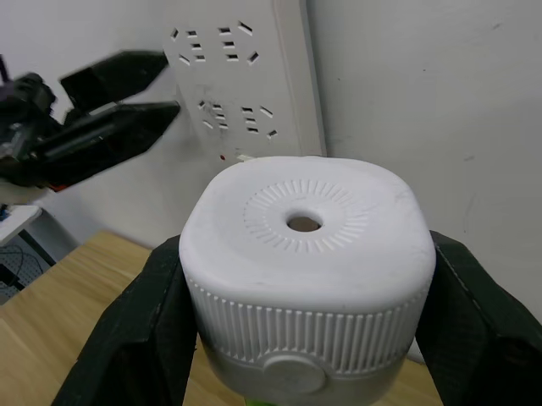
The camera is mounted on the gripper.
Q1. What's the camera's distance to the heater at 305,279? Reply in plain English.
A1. About 2.4 in.

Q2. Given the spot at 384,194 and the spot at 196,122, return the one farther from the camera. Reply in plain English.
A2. Farther: the spot at 196,122

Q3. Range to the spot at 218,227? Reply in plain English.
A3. Maybe 3.0 in.

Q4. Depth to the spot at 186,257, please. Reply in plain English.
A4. About 2.7 in from the camera.

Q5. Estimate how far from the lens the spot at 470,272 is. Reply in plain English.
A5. The camera is 2.7 in from the spot at 470,272.

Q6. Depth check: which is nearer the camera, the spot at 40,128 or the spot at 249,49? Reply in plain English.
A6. The spot at 249,49 is the nearer one.

